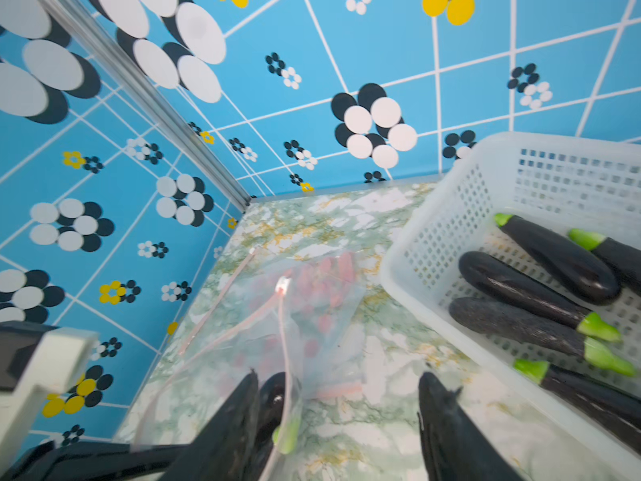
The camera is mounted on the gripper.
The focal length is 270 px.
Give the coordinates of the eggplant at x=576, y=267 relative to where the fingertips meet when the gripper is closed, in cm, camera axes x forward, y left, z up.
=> (20.1, -27.0, 1.7)
